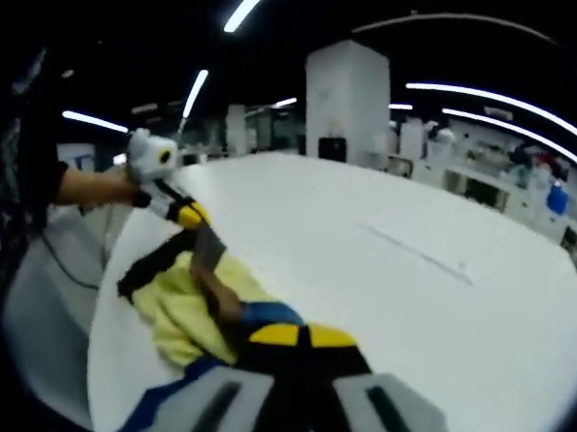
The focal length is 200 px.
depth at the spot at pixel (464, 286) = 0.216 meters
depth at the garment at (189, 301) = 0.198 meters
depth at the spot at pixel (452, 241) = 0.333 meters
